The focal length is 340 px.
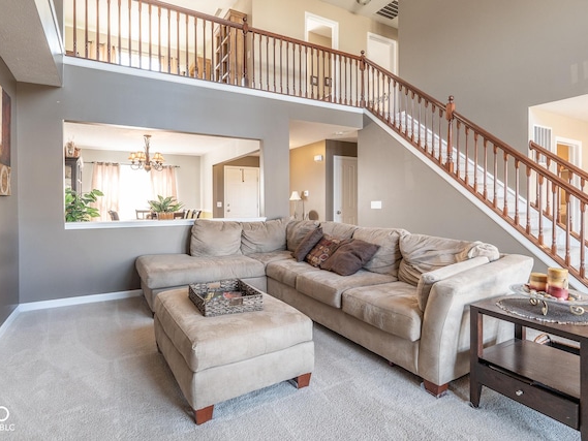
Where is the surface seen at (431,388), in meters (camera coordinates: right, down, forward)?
(0.81, 1.00, 2.02)

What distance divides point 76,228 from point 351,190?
5.44 metres

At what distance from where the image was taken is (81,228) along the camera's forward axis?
3807 millimetres

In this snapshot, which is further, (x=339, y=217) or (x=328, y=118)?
(x=339, y=217)

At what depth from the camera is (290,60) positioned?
6.56 meters

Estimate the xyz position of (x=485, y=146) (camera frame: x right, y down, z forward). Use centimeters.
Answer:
(211, -82, 378)

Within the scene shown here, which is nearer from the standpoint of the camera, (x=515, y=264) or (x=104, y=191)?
(x=515, y=264)

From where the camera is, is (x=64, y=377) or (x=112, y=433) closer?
(x=112, y=433)

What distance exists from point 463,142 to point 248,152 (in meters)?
3.55

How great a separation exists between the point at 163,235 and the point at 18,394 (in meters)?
2.43

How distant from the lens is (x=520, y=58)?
476cm

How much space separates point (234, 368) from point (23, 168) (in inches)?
131

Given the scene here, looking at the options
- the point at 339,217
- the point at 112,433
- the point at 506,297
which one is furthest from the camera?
the point at 339,217

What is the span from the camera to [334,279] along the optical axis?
2909 millimetres

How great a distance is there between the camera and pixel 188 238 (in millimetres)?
4426

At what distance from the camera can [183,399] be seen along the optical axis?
196cm

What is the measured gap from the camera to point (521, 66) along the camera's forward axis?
4746 millimetres

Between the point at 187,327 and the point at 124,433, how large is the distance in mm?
559

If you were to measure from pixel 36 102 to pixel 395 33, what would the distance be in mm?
7783

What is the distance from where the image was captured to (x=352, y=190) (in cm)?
767

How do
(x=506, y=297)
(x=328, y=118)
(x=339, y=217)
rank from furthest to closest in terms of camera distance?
(x=339, y=217)
(x=328, y=118)
(x=506, y=297)

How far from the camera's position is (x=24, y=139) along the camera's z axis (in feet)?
11.5

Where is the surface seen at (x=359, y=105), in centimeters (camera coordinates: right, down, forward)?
(113, -199, 591)
